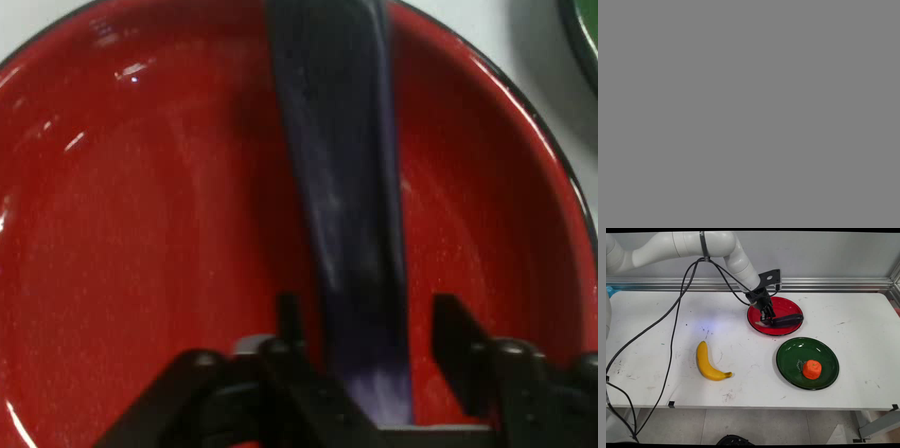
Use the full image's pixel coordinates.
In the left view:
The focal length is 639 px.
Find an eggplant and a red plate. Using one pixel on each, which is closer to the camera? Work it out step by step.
Eggplant: at (339, 169), depth ≈ 20.3 cm
Red plate: at (111, 232), depth ≈ 25.9 cm
Compare the depths: 20.3 < 25.9
Closer to the camera: eggplant
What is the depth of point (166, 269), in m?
0.25
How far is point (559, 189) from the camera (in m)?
0.21
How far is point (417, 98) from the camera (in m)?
0.23
